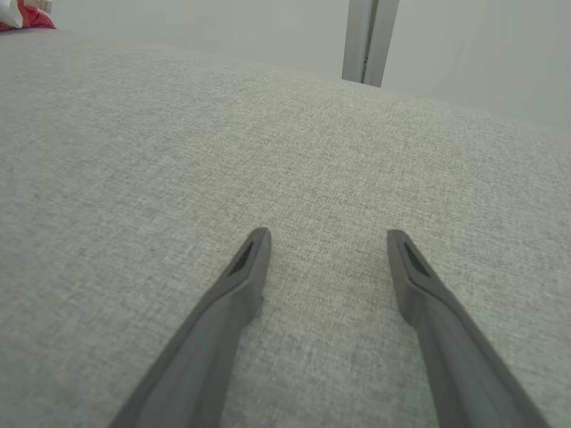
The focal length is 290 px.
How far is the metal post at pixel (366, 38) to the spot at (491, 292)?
around 515mm

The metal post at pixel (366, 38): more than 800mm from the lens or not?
no

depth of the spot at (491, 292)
around 94mm

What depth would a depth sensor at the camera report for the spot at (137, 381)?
around 81mm

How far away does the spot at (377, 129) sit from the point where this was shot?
around 173mm

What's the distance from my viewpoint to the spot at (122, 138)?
around 161mm

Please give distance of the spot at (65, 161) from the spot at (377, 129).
around 165mm

